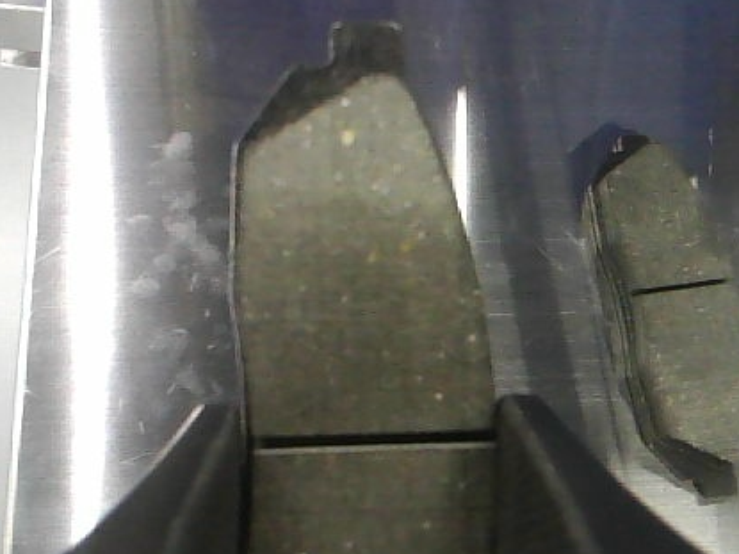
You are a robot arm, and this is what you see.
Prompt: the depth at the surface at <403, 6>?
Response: About 12.2 inches

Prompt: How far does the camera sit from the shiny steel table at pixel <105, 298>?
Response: About 10.3 inches

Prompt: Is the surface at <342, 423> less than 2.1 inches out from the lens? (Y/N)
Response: N

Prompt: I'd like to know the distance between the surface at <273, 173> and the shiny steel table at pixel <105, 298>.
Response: About 6.2 inches

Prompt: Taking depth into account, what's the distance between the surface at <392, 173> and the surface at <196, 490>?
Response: About 1.9 inches

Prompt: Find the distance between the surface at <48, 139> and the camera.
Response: About 10.9 inches

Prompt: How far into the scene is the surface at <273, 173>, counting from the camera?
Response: About 4.7 inches

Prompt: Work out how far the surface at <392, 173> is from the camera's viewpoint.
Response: About 4.7 inches

